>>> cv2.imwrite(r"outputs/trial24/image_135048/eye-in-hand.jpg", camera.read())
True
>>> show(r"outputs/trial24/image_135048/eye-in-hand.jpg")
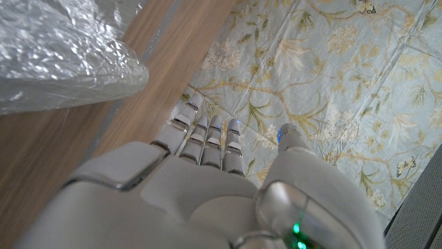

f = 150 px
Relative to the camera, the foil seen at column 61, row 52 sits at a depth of 3.9 inches.
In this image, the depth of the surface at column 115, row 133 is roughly 10.7 inches.
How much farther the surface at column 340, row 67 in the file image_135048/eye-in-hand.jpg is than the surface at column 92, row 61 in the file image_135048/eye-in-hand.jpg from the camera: 13.6 inches.
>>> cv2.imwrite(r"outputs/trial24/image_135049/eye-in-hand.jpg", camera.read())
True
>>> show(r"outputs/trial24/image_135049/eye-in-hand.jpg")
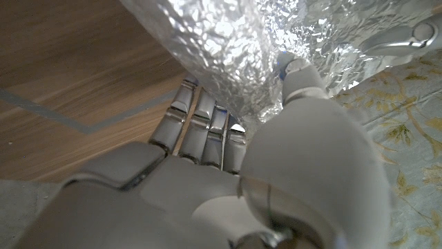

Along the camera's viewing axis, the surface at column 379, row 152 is 15.8 inches out.
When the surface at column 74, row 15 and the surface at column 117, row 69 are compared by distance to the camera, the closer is the surface at column 74, row 15.
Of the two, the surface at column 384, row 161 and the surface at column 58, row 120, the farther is the surface at column 384, row 161.
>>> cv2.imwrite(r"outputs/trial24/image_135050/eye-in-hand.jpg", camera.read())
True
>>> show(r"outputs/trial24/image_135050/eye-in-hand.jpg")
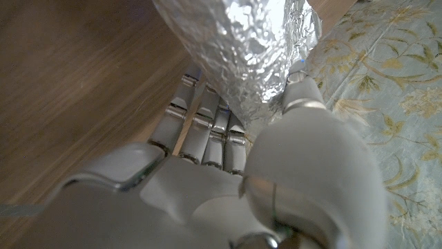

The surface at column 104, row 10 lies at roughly 6.0 inches from the camera.
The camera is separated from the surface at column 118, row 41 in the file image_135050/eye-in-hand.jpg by 6.8 inches.
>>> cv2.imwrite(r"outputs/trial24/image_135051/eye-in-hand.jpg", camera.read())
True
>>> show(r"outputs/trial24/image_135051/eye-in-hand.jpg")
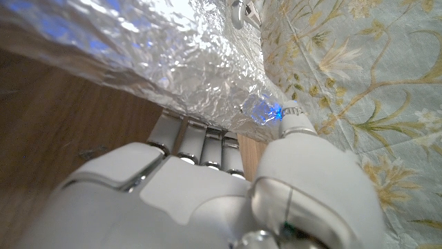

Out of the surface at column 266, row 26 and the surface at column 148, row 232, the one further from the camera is the surface at column 266, row 26.
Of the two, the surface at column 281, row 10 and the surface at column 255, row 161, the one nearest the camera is the surface at column 255, row 161.
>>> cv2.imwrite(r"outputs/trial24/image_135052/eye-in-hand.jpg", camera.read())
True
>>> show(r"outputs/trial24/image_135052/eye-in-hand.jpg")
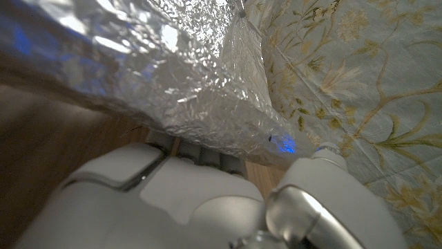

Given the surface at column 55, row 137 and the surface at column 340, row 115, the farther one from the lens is the surface at column 340, row 115.
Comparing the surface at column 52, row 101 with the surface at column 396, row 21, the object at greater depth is the surface at column 396, row 21.
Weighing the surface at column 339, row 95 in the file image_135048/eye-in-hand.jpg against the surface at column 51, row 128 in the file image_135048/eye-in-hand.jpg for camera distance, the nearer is the surface at column 51, row 128 in the file image_135048/eye-in-hand.jpg.
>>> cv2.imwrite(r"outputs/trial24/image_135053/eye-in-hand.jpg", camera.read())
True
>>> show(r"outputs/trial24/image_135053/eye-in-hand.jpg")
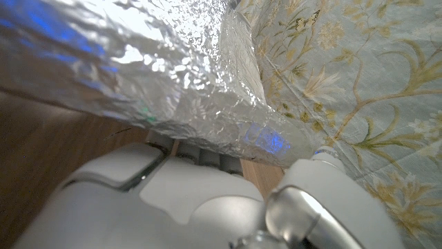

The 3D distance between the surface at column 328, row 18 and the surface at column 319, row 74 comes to 6.8 inches.
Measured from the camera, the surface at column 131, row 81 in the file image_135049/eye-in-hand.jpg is 9.6 inches away.
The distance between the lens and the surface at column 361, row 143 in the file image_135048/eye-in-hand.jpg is 19.5 inches.
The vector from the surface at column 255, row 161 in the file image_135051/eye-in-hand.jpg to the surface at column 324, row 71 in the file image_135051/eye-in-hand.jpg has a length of 13.2 inches.
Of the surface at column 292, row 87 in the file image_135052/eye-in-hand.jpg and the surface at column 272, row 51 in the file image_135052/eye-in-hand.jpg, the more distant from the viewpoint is the surface at column 272, row 51 in the file image_135052/eye-in-hand.jpg.
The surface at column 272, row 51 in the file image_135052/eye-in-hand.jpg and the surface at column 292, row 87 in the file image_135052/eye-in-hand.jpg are 8.6 inches apart.
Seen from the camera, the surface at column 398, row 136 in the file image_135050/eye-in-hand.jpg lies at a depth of 14.9 inches.
